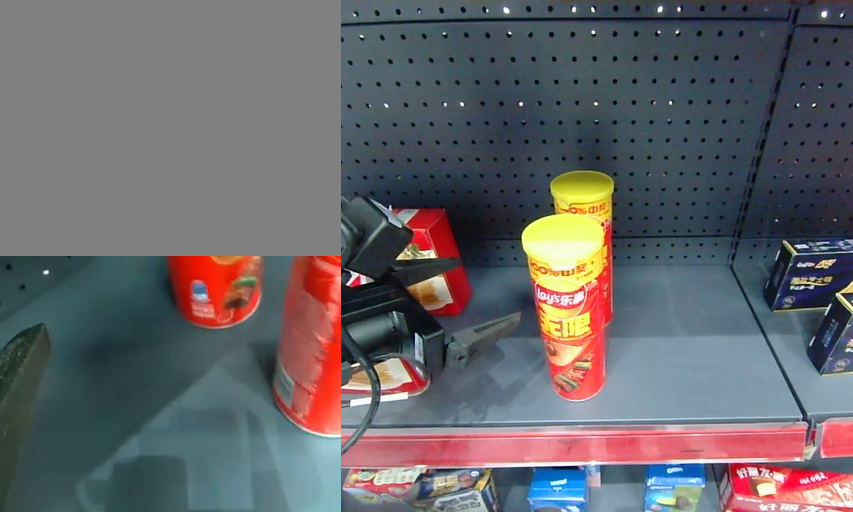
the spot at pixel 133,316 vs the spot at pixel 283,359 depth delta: 10 cm
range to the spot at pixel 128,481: 24 cm
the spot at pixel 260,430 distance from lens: 25 cm
